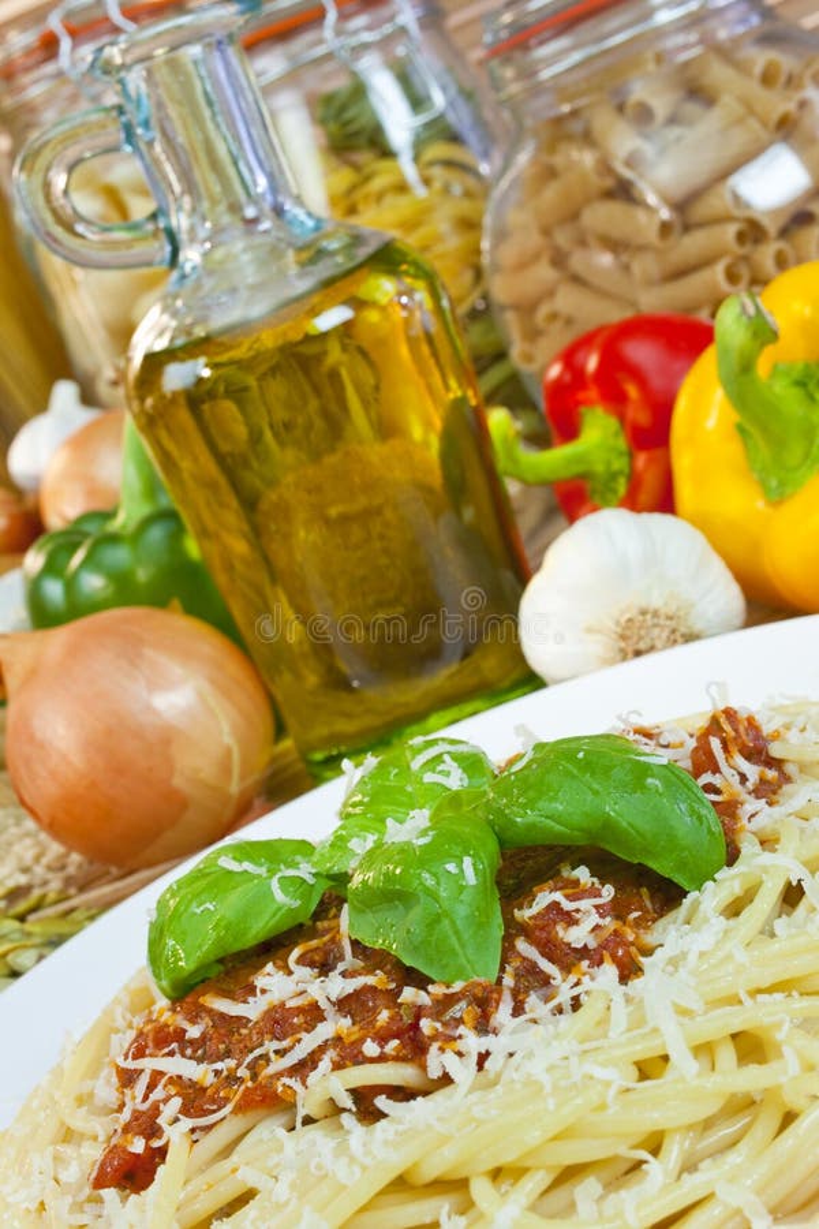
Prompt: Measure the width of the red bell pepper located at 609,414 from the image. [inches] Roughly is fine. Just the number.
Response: 3

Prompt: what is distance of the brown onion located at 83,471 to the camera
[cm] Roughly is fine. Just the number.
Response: 100

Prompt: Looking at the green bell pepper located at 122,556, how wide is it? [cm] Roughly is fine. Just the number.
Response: 7

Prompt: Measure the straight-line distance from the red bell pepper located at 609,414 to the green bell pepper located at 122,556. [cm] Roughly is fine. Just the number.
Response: 18

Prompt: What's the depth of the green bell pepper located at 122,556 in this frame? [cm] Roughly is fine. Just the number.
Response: 87

